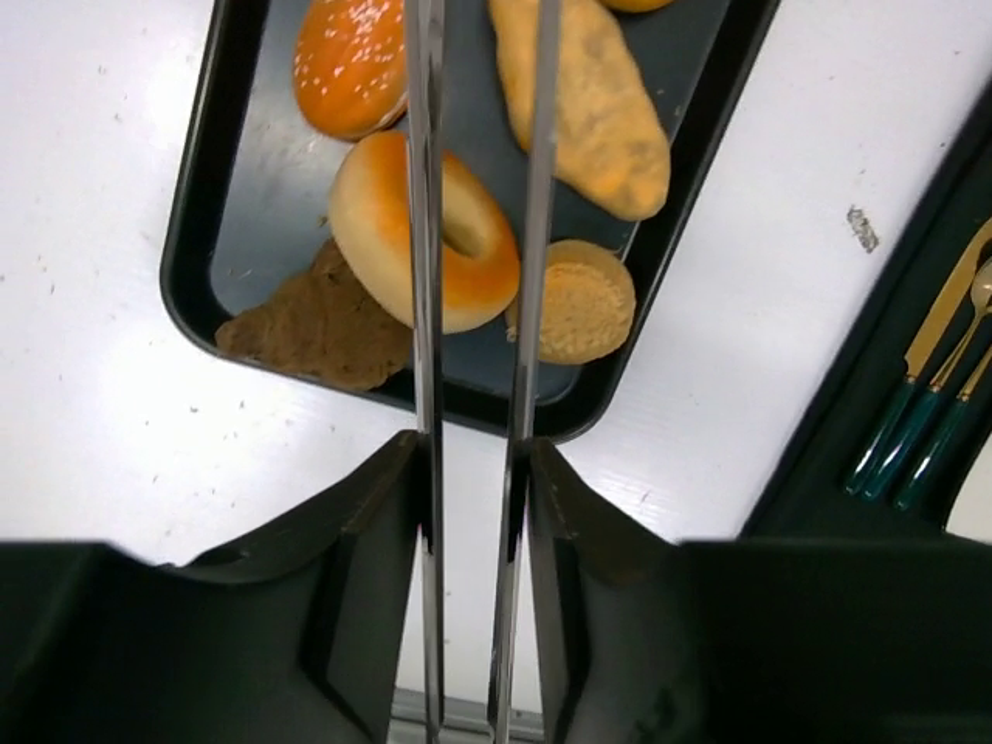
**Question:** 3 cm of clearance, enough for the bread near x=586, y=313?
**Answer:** no

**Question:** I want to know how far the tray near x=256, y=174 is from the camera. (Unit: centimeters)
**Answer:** 30.1 cm.

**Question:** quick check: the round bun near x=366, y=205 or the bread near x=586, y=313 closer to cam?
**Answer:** The nearer one is the round bun.

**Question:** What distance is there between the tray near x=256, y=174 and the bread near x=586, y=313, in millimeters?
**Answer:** 178 mm or so.

